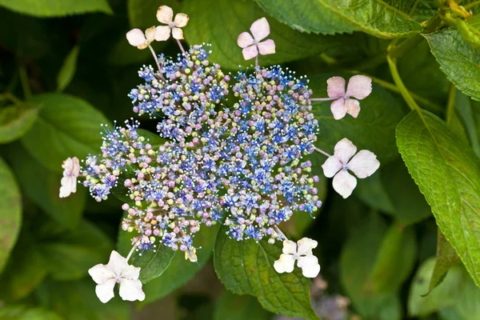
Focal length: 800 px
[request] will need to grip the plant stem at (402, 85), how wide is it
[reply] 0.3 cm
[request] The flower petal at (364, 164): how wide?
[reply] 1.4 cm
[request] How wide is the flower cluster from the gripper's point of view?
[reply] 14.5 cm
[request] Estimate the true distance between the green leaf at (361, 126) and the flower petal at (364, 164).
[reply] 4.7 cm
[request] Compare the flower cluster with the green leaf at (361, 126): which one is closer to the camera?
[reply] The flower cluster
